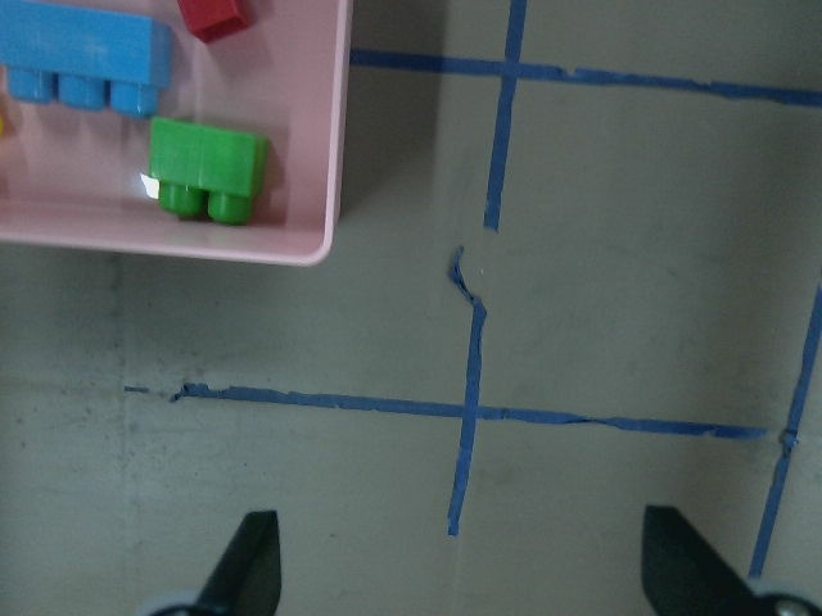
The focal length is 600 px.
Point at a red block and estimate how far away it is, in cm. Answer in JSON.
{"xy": [207, 25], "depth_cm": 35.0}
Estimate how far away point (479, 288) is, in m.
0.416
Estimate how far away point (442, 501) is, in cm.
45.2
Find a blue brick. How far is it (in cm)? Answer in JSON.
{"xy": [84, 57], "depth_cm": 34.7}
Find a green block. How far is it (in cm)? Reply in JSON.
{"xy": [201, 163], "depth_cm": 36.3}
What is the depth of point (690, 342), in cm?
42.5
